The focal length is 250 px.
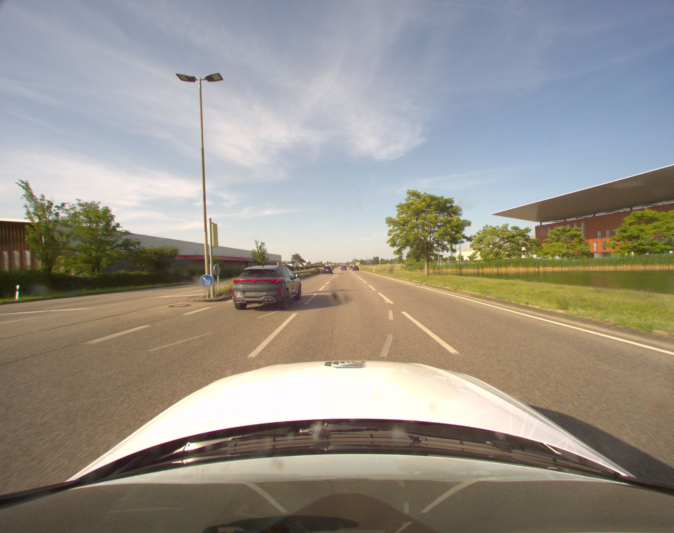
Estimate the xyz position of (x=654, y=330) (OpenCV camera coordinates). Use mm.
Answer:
(6276, 1288, 5053)

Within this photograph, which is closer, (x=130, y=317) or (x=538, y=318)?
(x=538, y=318)

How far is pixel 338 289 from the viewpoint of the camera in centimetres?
1708

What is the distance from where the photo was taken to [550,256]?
57.1m

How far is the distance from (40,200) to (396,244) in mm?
39345

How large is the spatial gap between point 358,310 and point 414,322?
2.32 meters

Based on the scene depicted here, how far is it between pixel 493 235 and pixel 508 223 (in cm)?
521

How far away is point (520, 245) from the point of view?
6118 cm

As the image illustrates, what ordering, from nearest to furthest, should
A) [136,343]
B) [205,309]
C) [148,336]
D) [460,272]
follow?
1. [136,343]
2. [148,336]
3. [205,309]
4. [460,272]

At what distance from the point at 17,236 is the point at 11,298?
27.7m

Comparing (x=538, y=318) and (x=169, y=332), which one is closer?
(x=169, y=332)

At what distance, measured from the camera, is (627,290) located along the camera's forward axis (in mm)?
13964

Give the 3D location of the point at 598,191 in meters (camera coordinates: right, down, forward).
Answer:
(75.08, -21.31, 73.78)

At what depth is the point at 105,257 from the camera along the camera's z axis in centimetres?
3049

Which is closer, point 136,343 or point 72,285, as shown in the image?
point 136,343

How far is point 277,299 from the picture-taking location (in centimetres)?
767

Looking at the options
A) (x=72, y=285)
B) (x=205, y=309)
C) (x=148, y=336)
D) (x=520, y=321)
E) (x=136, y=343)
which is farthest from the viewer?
(x=72, y=285)

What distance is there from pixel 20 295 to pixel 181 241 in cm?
4260

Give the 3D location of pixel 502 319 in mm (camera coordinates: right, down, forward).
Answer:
(4539, 1524, 7115)

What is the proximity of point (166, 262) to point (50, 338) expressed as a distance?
40.0 meters

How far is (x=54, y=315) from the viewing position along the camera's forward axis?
30.6ft

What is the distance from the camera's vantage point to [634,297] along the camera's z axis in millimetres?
11827

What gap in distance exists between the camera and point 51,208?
26091mm
